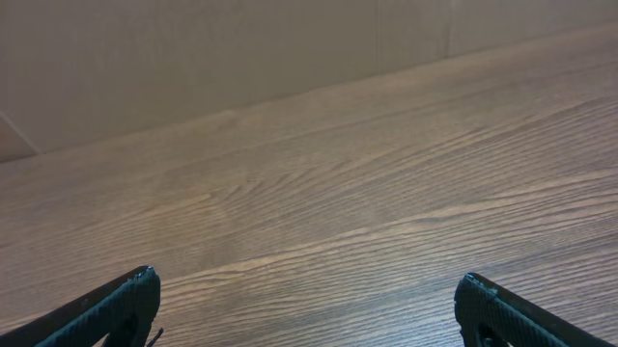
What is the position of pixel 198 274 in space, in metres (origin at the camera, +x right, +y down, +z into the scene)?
(-0.108, 0.097, 0.302)

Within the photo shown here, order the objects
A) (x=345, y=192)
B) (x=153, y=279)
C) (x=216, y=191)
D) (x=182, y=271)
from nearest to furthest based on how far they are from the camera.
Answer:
(x=153, y=279) < (x=182, y=271) < (x=345, y=192) < (x=216, y=191)

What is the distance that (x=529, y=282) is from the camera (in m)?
0.241

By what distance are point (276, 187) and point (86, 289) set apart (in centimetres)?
22.2

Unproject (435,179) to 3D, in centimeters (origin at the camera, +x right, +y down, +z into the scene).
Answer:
(14.0, 0.6, 35.1)

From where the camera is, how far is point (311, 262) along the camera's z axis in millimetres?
291

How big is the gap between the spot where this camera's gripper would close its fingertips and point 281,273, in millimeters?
202

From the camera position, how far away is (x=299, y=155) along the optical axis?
435 mm

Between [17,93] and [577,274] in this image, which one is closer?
[577,274]

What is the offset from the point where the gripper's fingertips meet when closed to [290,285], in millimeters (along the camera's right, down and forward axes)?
(-17, 64, 180)

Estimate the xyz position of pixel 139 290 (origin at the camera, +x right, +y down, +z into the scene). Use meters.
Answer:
(-0.047, 0.032, 0.085)

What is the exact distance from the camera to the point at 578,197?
0.976ft

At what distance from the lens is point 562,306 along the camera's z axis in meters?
0.224

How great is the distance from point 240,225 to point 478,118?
348mm

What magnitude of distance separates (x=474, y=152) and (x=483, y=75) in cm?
23.5

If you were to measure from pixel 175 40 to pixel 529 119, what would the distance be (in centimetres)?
54.4

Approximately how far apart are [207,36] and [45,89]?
0.947 feet

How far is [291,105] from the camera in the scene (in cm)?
56.8

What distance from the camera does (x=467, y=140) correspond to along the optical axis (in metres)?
0.397

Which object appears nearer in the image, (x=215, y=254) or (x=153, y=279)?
(x=153, y=279)

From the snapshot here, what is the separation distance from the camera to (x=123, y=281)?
0.079 m

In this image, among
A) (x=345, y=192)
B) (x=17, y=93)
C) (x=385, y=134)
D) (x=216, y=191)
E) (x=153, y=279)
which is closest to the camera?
(x=153, y=279)

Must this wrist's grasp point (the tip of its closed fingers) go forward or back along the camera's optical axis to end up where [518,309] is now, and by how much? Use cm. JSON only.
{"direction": "back", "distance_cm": 2.6}

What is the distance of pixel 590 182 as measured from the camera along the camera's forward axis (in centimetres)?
30.9

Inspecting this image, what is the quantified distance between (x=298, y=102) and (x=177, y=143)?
0.734ft

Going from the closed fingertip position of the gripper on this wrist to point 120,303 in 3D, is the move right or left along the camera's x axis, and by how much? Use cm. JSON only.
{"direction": "left", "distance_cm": 4.6}

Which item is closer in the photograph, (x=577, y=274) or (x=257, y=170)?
(x=577, y=274)
